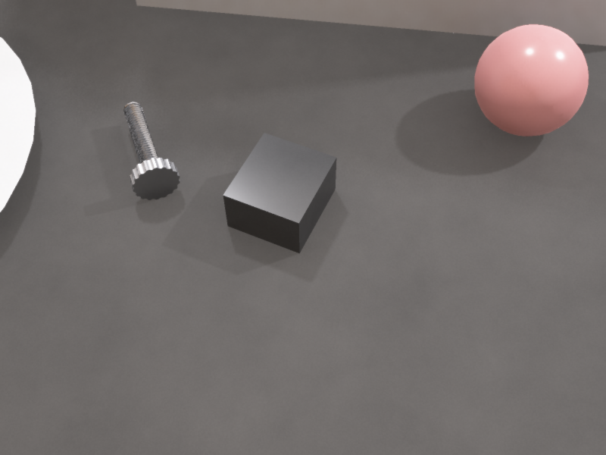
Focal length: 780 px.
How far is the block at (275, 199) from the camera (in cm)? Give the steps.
Real size ≈ 4.9 cm
Edges: (261, 238), (297, 144)
Size in pixels = √((297 − 261)² + (238 − 144)²) = 101 px
Depth = focal length × real size / size in pixels = 780 × 4.9 / 101 = 37.8 cm
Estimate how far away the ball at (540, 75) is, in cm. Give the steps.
Real size ≈ 5.5 cm
Edges: (479, 106), (582, 54)
Size in pixels = √((582 − 479)² + (106 − 54)²) = 115 px
Depth = focal length × real size / size in pixels = 780 × 5.5 / 115 = 37.3 cm
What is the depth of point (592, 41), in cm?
45.8
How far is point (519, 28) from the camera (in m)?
0.391
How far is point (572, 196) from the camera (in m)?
0.394
